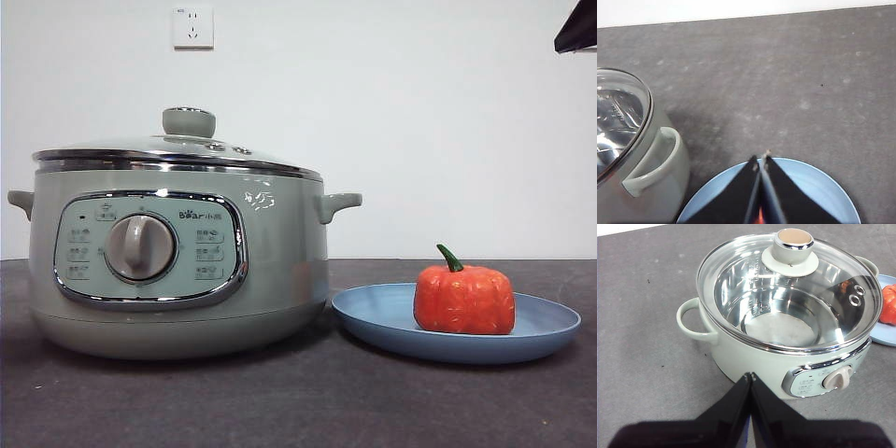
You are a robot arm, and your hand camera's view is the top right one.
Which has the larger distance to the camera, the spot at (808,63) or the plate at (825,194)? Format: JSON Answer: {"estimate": "spot at (808,63)"}
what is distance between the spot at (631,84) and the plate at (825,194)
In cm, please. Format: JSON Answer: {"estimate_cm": 27.2}
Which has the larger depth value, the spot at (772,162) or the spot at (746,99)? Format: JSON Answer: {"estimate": "spot at (746,99)"}
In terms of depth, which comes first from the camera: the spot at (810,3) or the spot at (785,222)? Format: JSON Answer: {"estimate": "spot at (785,222)"}
